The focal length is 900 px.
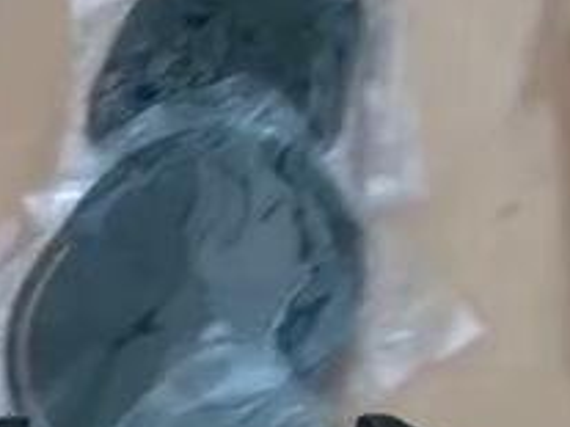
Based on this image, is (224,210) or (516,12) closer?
(224,210)

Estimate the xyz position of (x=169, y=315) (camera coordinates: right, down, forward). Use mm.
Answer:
(-28, 24, 212)

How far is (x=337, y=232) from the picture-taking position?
0.749ft

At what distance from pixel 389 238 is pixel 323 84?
49mm

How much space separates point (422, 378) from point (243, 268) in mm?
48

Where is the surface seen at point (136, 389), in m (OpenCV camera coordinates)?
(-0.035, 0.041, 0.204)

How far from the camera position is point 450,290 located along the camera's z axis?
22.2cm

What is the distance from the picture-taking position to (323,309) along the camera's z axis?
21.7 centimetres

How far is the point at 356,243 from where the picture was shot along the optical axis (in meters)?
0.228

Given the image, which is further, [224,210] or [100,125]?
[100,125]

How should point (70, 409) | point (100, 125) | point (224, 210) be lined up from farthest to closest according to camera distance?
point (100, 125) > point (224, 210) > point (70, 409)

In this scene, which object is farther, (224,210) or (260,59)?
(260,59)

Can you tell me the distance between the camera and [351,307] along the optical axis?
0.723 ft

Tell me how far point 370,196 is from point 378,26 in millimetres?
58

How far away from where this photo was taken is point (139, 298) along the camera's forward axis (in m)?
0.214

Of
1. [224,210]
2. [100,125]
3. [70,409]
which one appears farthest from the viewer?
[100,125]

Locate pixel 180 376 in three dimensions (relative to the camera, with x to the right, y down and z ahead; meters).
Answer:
(-0.024, 0.038, 0.205)

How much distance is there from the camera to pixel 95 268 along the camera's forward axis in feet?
0.719

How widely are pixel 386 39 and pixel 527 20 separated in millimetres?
37

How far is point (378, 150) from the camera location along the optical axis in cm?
24.6

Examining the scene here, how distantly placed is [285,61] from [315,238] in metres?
0.058

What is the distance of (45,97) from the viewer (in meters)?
0.278
